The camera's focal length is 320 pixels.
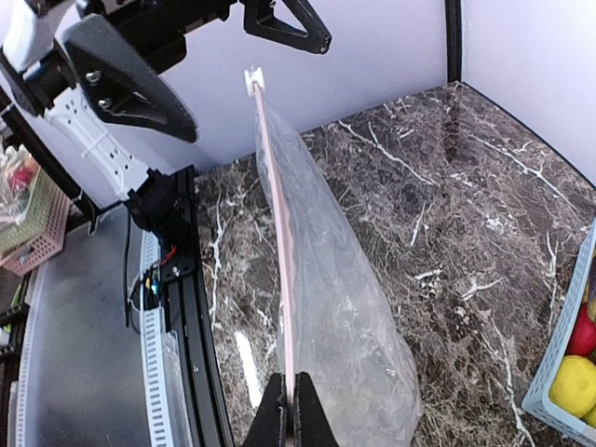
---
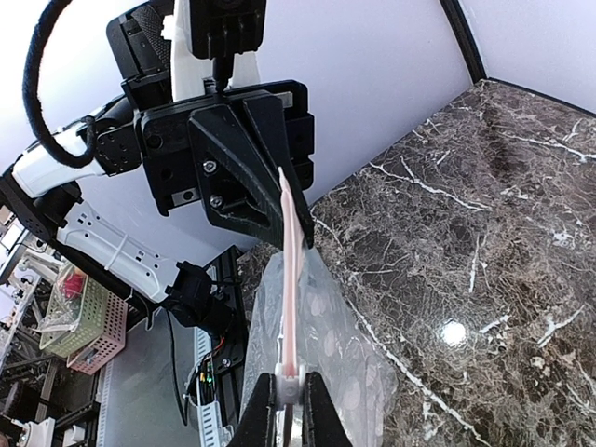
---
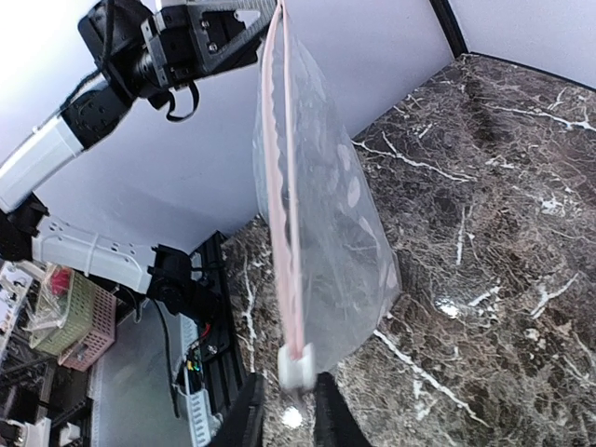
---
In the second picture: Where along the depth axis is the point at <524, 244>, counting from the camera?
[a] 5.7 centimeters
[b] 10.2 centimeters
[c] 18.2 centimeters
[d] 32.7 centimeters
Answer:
[d] 32.7 centimeters
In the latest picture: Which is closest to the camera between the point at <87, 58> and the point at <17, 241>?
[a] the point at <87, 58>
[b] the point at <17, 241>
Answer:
[b] the point at <17, 241>
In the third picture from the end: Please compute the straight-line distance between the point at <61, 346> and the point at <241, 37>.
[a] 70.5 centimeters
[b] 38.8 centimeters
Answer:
[a] 70.5 centimeters
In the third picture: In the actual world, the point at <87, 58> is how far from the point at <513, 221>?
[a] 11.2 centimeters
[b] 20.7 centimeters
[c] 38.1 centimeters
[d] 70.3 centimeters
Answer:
[d] 70.3 centimeters
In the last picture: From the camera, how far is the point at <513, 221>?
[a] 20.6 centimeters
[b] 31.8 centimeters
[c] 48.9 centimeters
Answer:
[b] 31.8 centimeters
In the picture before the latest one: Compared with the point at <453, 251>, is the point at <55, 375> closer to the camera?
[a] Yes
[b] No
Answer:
[b] No
